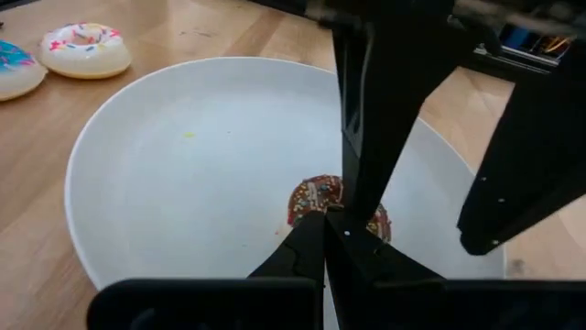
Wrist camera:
Looking through the camera, the spot at (553, 84) is about 9.0 cm away.
Between the spot at (526, 269) and the spot at (3, 163), the more distant from the lens is the spot at (526, 269).
Measured from the camera, the farther of the spot at (493, 66) and the spot at (48, 139) is the spot at (493, 66).
For the spot at (48, 212) versus the spot at (326, 110), closer to the camera is the spot at (48, 212).
